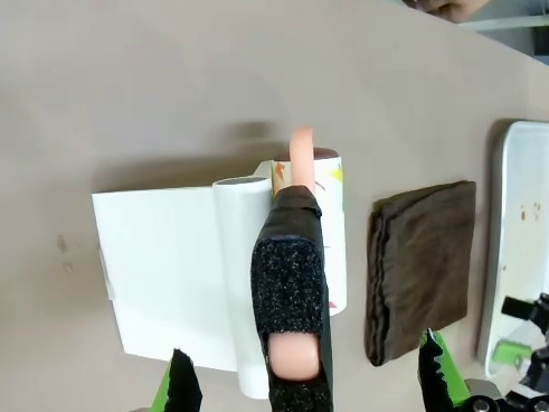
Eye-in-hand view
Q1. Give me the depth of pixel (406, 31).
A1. 34.3 cm.

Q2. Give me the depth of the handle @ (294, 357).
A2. 11.5 cm.

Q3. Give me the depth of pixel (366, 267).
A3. 34.9 cm.

